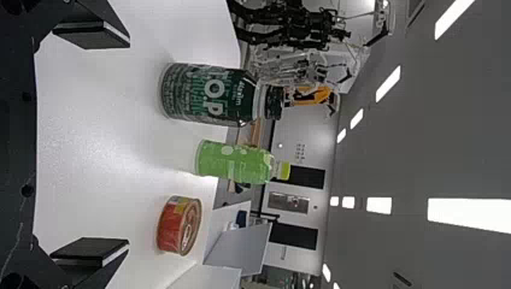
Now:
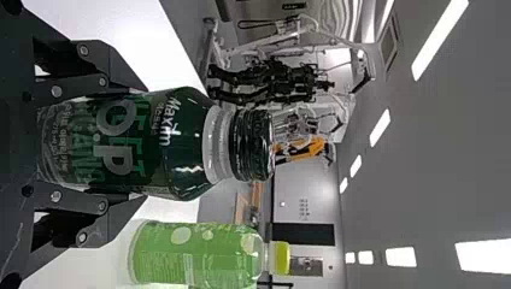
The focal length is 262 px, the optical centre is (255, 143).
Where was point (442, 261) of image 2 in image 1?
[414, 212]
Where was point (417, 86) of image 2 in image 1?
[435, 46]
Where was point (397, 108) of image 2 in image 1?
[408, 67]
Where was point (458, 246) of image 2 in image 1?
[431, 200]
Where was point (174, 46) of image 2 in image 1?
[225, 17]
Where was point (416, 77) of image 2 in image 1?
[436, 36]
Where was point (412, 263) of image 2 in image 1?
[388, 211]
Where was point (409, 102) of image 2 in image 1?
[422, 62]
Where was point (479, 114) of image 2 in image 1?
[485, 84]
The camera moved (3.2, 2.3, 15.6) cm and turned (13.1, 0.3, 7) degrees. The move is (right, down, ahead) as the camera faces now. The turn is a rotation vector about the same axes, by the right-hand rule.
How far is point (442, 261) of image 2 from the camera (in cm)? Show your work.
Match in image 1: (414, 212)
Lens distortion: small
Without the rotation = (414, 212) rotated by (-13.1, -0.3, -7) degrees = (437, 258)
Disparity in x = 437 - 442 = -5 px, too small to triangulate
Depth ~ 308.8 cm
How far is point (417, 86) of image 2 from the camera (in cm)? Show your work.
Match in image 1: (435, 46)
Lens distortion: small
Without the rotation = (435, 46) rotated by (-13.1, -0.3, -7) degrees = (413, 91)
Disparity in y = 91 - 86 = 5 px, too small to triangulate
Depth ~ 374.4 cm
